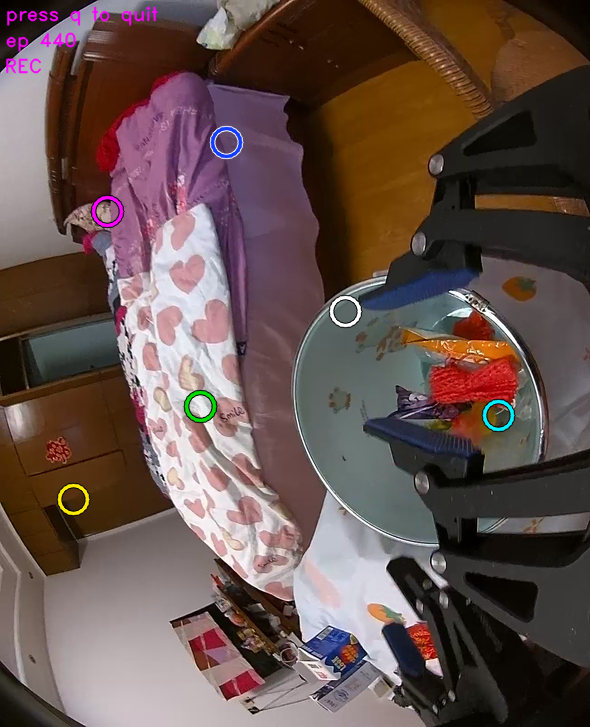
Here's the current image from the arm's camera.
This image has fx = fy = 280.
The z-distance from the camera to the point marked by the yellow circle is 251 cm.
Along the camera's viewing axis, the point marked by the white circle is 22 cm out.
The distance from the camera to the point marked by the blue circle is 57 cm.
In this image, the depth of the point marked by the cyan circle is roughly 27 cm.
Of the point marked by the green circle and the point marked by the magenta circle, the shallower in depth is the point marked by the green circle.
